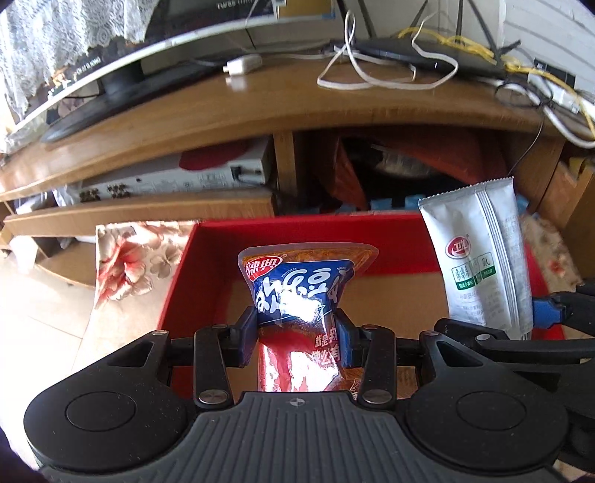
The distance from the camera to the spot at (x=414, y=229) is 21.3 cm.
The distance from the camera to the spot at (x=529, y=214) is 26.5 cm.
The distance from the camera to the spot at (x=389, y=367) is 7.3 cm.
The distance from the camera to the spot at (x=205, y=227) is 22.2 cm.
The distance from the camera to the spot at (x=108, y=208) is 29.9 cm.
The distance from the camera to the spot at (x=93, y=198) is 33.7 cm.
